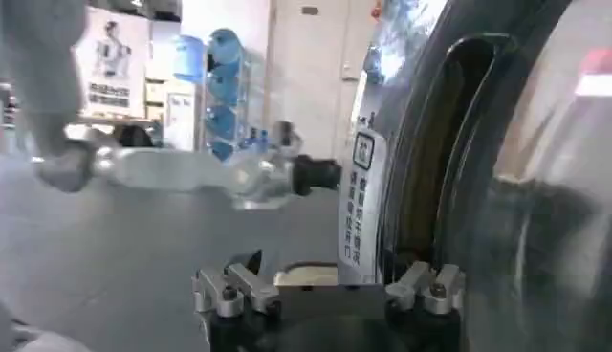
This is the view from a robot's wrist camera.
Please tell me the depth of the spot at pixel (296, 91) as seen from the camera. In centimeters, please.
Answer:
323.8 centimeters
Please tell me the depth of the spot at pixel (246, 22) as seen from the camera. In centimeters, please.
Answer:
306.3 centimeters
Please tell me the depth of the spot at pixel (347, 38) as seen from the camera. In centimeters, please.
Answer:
320.9 centimeters
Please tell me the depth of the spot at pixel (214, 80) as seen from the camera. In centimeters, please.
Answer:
272.7 centimeters
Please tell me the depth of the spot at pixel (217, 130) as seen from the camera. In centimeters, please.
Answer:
279.4 centimeters
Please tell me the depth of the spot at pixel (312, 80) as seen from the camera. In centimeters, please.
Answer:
323.7 centimeters
